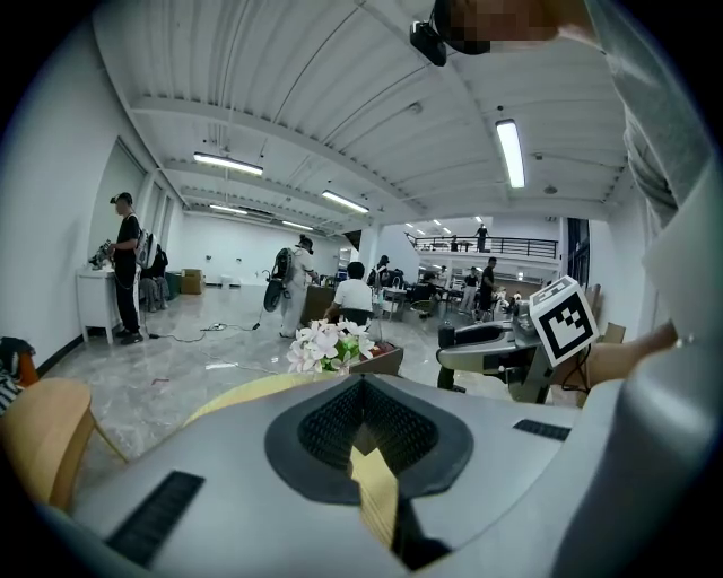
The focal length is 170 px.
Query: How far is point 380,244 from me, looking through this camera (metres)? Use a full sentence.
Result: Looking through the camera, point 380,244 is about 4.755 m away.
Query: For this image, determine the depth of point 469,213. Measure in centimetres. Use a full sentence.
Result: Looking through the camera, point 469,213 is about 301.7 cm away.
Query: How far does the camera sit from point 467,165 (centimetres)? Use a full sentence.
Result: Point 467,165 appears at a camera distance of 194.3 cm.
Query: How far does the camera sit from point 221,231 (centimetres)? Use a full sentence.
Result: From where the picture was taken, point 221,231 is about 433.9 cm away.
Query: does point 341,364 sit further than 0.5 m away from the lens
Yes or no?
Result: No
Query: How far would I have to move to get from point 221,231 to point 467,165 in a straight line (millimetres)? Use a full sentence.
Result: The actual distance between point 221,231 and point 467,165 is close to 6365 mm.
